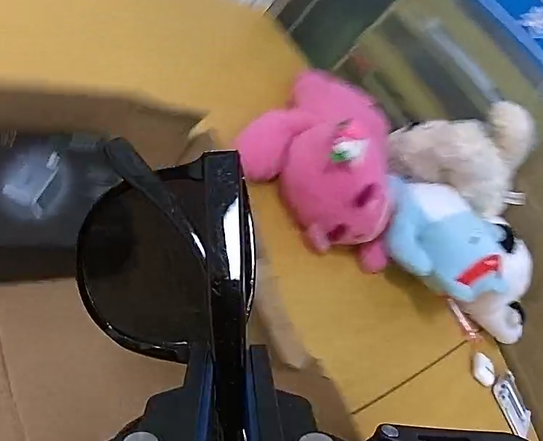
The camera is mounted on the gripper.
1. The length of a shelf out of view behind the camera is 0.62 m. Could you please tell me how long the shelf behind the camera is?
It is 0.62 m long.
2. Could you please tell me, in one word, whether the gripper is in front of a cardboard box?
Yes
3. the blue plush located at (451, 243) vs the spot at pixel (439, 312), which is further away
The spot at pixel (439, 312)
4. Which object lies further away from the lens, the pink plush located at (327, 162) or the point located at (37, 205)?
The pink plush
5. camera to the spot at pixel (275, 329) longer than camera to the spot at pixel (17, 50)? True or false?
False
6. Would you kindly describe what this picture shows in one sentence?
A pair of black sunglasses is held up by a dark gripper over an open cardboard box, with several plush toys lying on a yellowish wooden surface to the right.
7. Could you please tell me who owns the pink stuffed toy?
I'm sorry, but the photo can't tell me who owns it.
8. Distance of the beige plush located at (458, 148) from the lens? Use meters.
0.504 m
